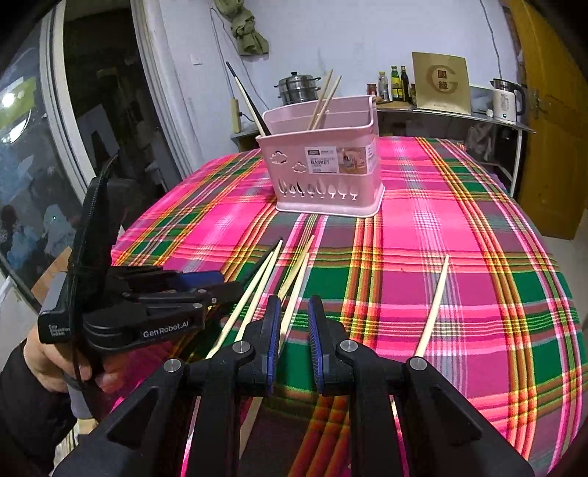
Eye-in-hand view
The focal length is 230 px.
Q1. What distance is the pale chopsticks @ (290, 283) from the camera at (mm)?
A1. 207

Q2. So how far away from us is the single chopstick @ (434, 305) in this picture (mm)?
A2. 149

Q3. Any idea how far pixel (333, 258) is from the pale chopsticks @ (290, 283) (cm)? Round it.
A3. 5

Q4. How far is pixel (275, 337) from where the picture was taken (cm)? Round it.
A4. 9

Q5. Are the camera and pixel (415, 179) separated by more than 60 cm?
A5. Nope

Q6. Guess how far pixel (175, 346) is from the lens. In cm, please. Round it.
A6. 17

